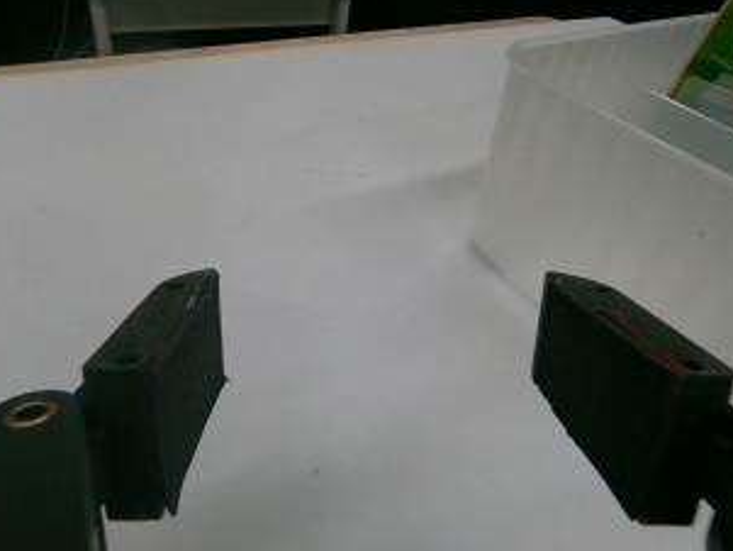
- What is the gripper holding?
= Nothing; its jaws are open and empty
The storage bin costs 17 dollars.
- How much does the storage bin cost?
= The storage bin costs 17 dollars.
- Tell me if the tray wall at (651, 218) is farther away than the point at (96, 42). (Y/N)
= N
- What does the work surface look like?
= It is a plain white or light grey tabletop with a wood-coloured edge.
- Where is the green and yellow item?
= In the translucent plastic bin
